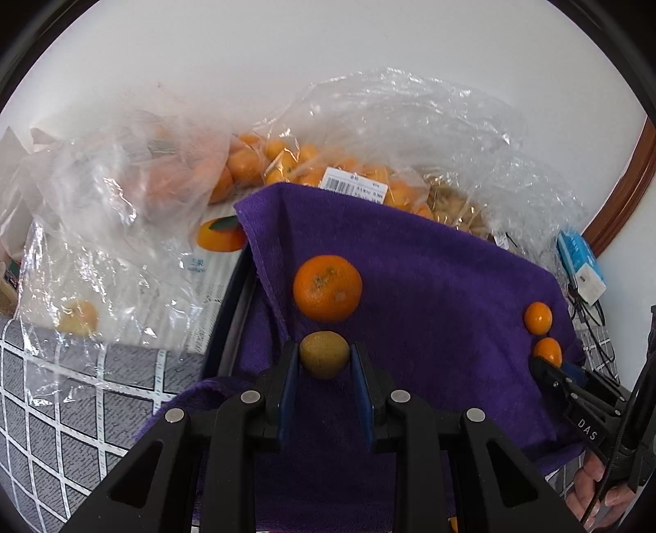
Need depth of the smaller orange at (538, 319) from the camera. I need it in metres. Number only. 0.175
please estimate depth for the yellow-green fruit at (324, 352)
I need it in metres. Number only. 0.109
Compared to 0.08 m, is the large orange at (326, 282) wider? No
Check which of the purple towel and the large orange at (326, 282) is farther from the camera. purple towel
